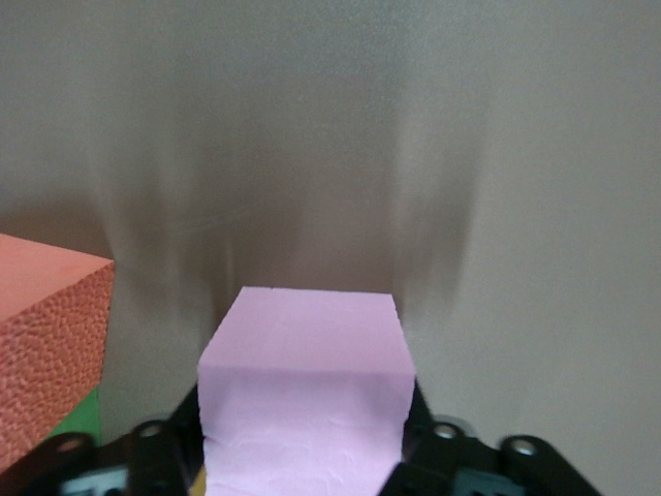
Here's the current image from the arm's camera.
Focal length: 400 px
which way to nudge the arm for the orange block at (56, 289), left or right Left
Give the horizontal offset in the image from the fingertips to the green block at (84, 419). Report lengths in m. 0.097 m left
